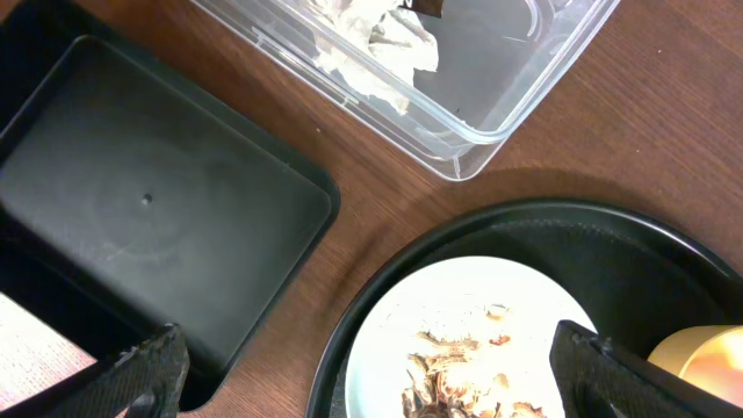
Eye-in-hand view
(1) Sideways, where's the shallow black tray @ 651,285 compared to the fingertips in inches? Reply in plain English.
Solution: The side offset from the fingertips to the shallow black tray @ 651,285 works out to 8.6 inches right.
